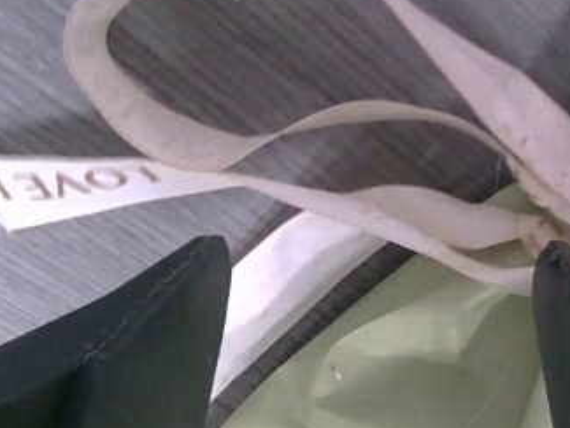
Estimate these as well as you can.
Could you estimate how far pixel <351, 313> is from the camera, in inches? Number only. 8
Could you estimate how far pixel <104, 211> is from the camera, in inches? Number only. 8
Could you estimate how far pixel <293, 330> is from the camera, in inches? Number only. 9
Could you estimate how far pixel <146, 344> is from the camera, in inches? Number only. 4
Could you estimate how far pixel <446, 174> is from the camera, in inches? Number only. 8
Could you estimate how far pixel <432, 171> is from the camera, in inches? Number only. 8
